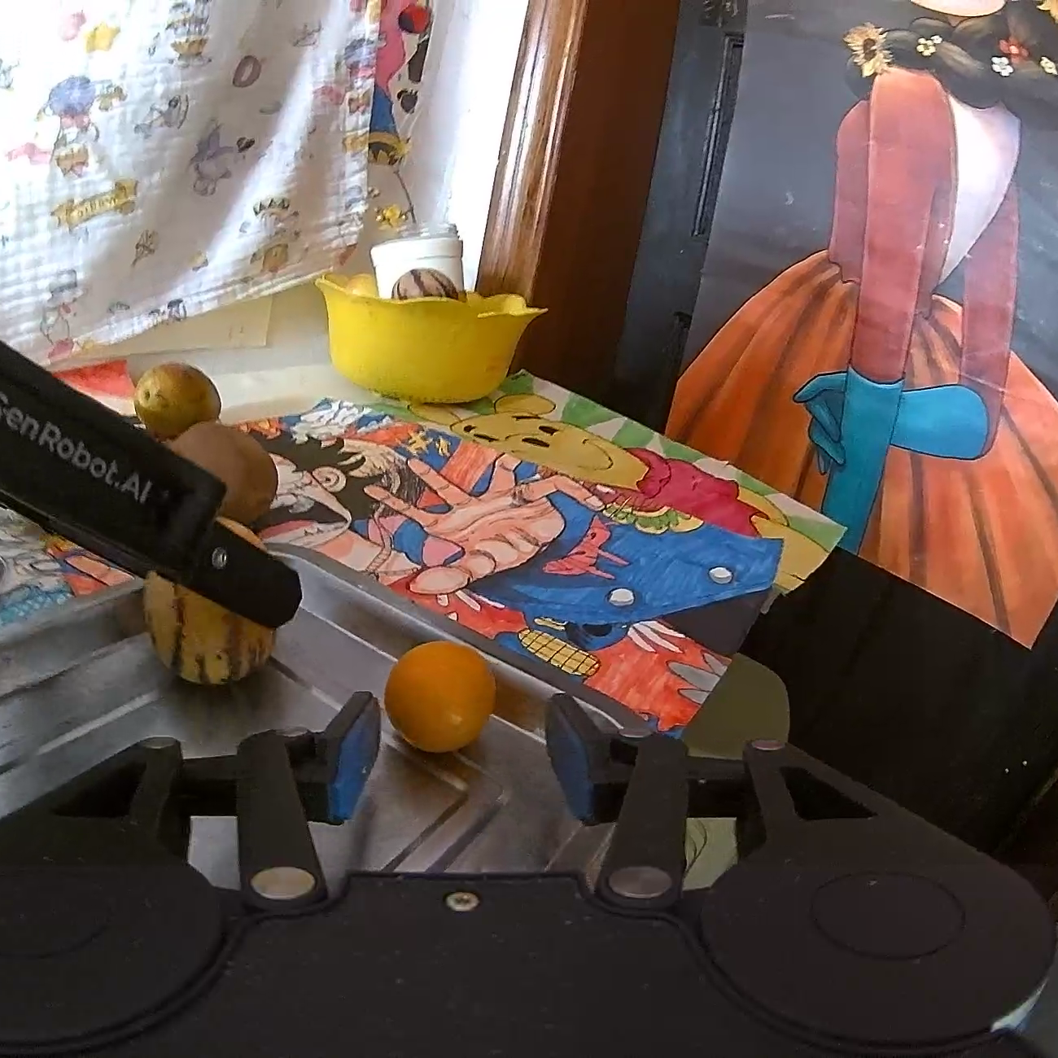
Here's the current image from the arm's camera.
Which one's further back, the orange skirt located at (904, 367) or the printed cloth located at (131, 163)? Answer: The orange skirt.
Depth of the small orange fruit located at (442, 686) from the viewer? Answer: 169 millimeters.
Give the 3D distance separating the orange skirt located at (904, 367) and the printed cloth located at (131, 163). Answer: 793 millimeters.
The small orange fruit located at (442, 686) less wide than 20 millimeters? (yes/no) Answer: No.
Estimate the camera's range to the tray located at (9, 717). Answer: 153 millimeters.
